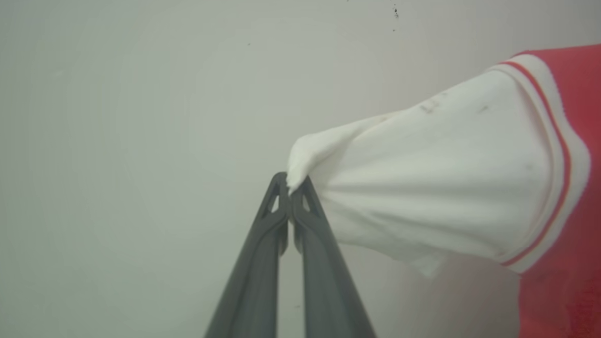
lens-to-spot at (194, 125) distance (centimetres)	30
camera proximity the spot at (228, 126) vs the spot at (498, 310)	spot at (228, 126)
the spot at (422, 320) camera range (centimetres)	36
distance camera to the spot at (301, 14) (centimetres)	32
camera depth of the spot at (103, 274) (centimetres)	32
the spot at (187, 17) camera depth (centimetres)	29
